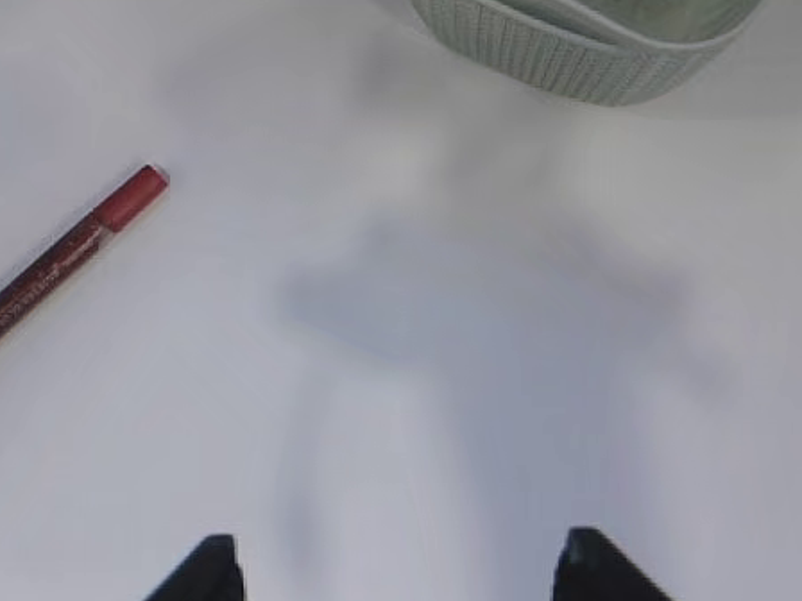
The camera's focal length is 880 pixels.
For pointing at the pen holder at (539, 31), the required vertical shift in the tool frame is up.
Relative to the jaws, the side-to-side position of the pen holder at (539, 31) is 6.0 centimetres to the right.
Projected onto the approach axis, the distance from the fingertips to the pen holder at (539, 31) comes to 25.4 centimetres.
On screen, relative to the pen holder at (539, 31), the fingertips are lower.
